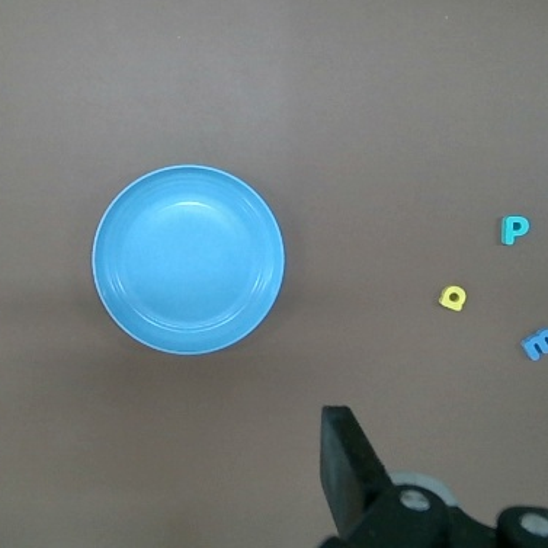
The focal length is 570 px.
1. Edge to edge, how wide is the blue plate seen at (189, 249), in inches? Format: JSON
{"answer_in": 7.7}
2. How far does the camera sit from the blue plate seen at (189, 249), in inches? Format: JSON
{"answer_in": 23.5}
